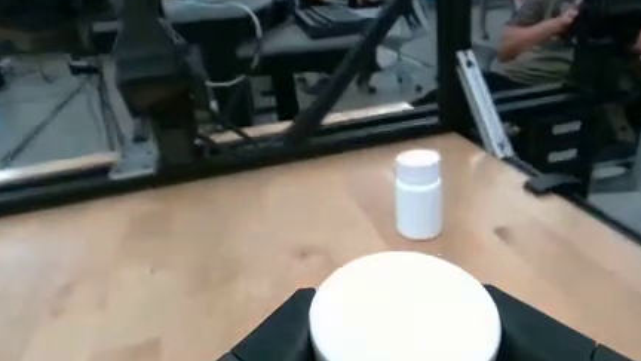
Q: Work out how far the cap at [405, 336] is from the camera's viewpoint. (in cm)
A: about 8.2 cm
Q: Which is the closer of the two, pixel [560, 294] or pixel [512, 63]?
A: pixel [560, 294]
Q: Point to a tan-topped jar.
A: no tan-topped jar in view
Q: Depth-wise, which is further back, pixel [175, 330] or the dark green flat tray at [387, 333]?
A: not in the image
